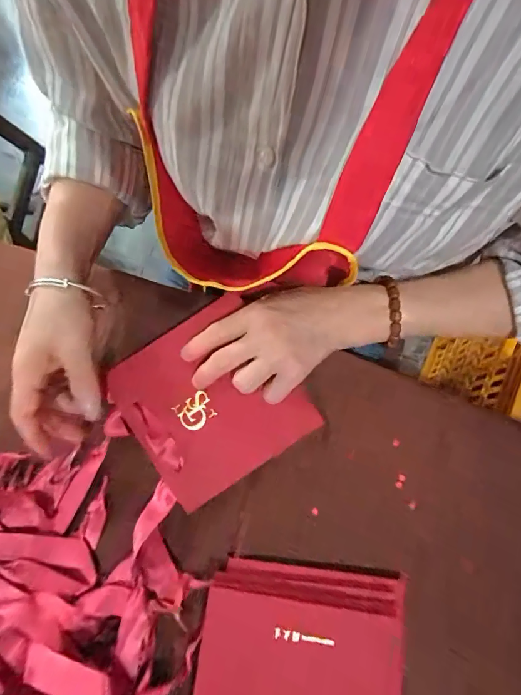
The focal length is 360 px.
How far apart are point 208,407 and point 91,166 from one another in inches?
8.83

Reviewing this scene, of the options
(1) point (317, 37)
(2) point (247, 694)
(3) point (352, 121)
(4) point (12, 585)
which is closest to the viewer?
(1) point (317, 37)

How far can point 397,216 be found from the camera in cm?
19.6

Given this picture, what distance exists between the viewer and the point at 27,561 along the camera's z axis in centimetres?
29.4

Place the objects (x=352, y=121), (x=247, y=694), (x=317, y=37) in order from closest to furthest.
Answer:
(x=317, y=37)
(x=352, y=121)
(x=247, y=694)

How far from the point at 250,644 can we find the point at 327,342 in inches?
8.90

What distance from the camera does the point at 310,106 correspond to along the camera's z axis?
0.566 ft

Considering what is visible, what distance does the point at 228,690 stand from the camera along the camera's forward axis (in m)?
0.253

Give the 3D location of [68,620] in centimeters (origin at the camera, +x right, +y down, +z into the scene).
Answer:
(-14.8, 21.1, 28.0)

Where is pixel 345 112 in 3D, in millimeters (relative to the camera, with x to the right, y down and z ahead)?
(39, -109, 168)

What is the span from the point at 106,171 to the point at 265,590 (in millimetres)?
362

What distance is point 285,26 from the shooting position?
14.8 cm

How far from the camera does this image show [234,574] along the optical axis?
27.8 centimetres

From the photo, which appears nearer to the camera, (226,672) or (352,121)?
(352,121)

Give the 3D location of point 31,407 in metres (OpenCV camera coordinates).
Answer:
(-0.167, 0.044, 0.264)

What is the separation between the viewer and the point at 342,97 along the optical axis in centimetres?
16.4

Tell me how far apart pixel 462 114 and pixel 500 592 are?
423 mm

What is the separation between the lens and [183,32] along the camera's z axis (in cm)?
17.5

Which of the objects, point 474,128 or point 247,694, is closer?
point 474,128

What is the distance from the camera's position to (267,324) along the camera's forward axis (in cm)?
28.0

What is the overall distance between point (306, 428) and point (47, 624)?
250mm

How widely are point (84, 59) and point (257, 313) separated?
21.4 centimetres
